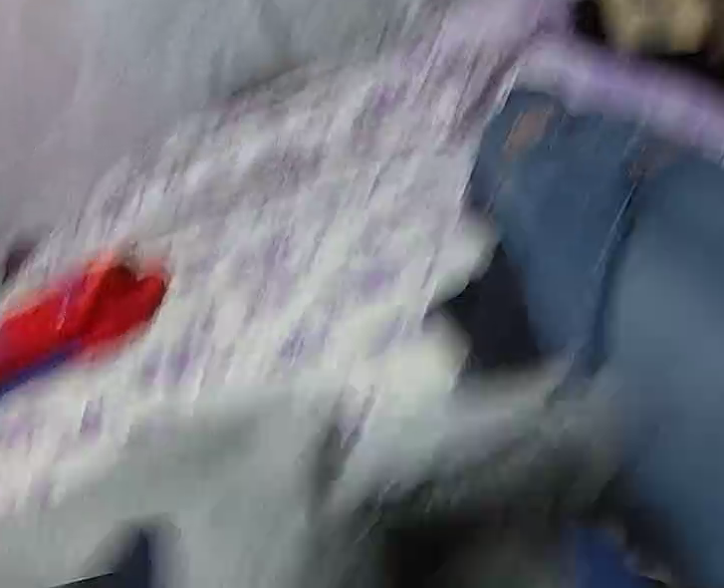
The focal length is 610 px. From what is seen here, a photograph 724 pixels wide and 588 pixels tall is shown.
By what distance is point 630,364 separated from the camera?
0.212 m

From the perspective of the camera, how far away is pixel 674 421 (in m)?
0.186

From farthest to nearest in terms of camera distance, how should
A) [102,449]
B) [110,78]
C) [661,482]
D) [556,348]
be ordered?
1. [110,78]
2. [102,449]
3. [556,348]
4. [661,482]

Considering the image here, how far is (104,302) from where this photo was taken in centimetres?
56.7

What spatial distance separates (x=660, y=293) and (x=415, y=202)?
38.8 cm

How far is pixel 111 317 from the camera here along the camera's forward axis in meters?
0.550

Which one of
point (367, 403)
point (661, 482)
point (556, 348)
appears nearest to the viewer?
point (661, 482)

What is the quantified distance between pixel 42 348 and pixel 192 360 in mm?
193

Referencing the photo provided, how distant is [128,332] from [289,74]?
0.516 metres

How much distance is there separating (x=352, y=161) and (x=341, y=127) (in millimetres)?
67

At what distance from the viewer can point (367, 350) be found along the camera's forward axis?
0.362m

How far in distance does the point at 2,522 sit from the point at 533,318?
0.331m

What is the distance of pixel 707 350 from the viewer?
19.1 centimetres

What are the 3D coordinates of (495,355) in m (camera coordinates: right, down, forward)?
(0.061, 0.027, 0.275)

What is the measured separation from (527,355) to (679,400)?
0.260ft

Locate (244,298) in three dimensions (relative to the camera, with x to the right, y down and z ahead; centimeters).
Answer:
(-10.0, 0.3, 51.9)

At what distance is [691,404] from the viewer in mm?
183

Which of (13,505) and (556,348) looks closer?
(556,348)

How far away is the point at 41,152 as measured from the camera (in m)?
0.900

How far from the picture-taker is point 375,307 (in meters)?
0.411

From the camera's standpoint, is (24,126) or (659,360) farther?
(24,126)

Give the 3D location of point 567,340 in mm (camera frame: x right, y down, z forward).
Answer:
(81, 17, 234)

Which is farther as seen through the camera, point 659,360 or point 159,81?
point 159,81
